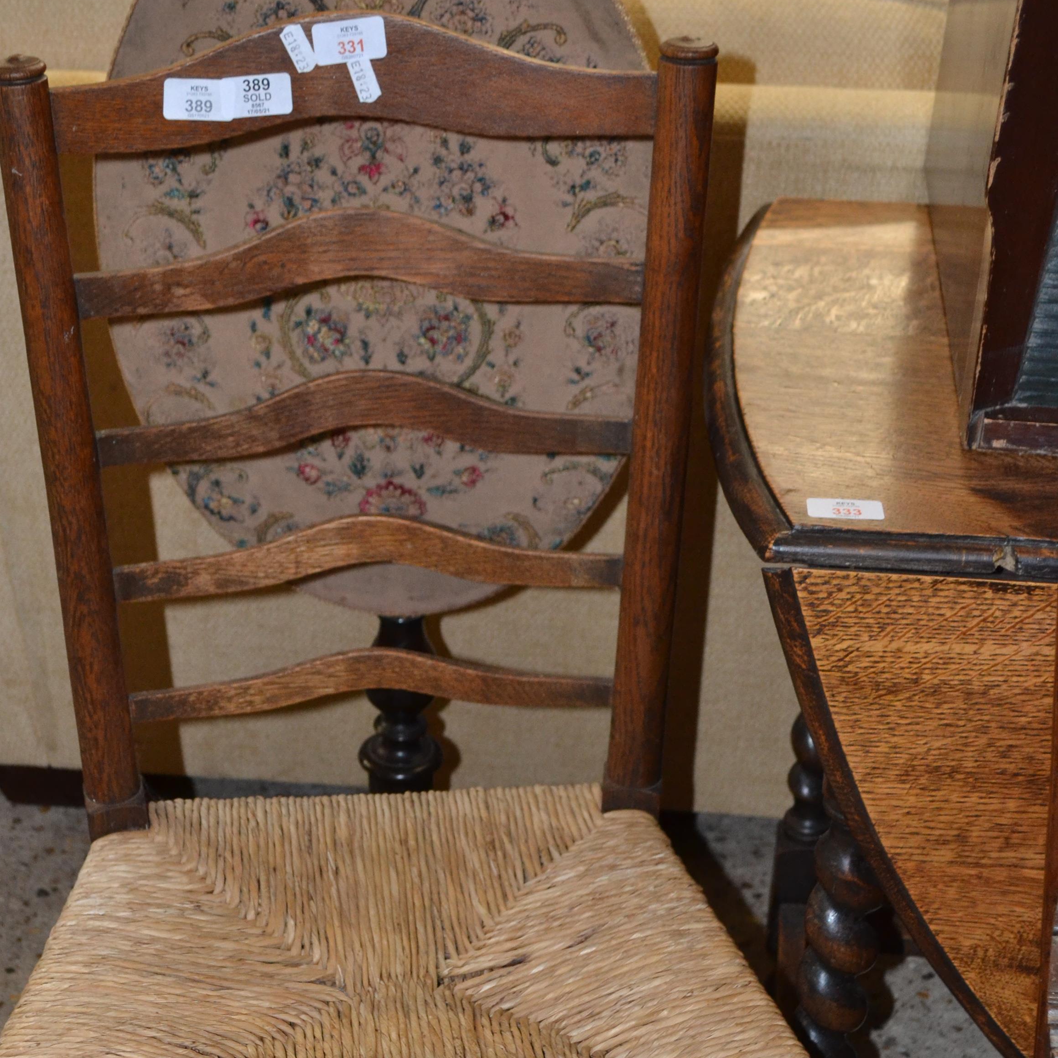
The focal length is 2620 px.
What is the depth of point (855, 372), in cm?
165.3
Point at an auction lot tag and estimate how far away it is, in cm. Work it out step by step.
Position in the image: (229, 98)
Edges: (164, 105), (292, 92)
Size in pixels = √((292 − 164)² + (105 − 92)²) = 129 px
Physical size ≈ 7.8 cm
Distance from the camera = focal length × physical size ÷ size in pixels = 2620 × 7.8 ÷ 129 = 158.4 cm
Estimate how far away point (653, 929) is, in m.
1.641
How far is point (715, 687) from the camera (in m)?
2.243
